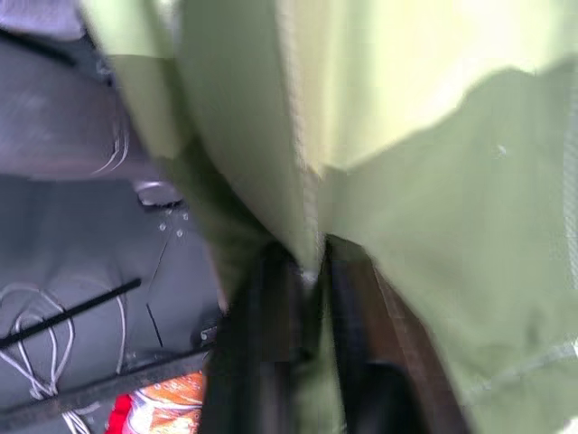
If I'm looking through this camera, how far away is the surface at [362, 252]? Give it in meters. Maybe 0.082 m.
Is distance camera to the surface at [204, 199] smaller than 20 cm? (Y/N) Y.
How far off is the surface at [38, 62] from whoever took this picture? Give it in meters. Maybe 0.242 m.
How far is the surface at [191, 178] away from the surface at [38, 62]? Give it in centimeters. That's roughly 23.1 cm.
